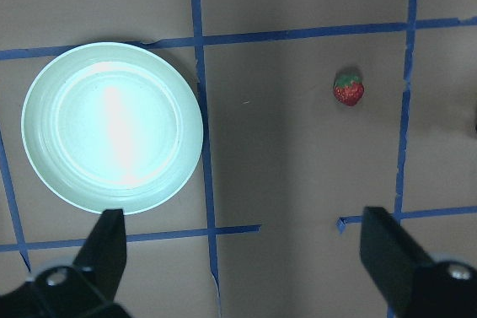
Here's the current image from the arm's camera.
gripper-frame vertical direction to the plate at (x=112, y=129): Down.
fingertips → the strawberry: 31 centimetres.
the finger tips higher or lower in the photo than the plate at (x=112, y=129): Lower.
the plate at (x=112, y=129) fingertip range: 32 centimetres.
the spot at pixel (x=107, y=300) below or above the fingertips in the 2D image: Below.
